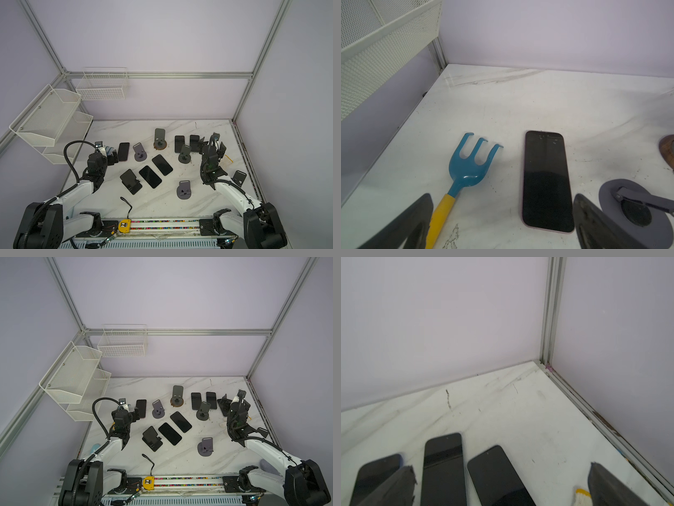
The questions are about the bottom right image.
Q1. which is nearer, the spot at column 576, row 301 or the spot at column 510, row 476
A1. spot at column 510, row 476

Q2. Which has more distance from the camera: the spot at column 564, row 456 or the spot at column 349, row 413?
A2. spot at column 349, row 413

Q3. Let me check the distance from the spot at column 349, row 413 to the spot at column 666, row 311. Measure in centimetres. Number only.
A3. 66

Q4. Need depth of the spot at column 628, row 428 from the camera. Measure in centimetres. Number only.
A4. 41

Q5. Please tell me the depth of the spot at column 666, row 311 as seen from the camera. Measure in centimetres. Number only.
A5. 29

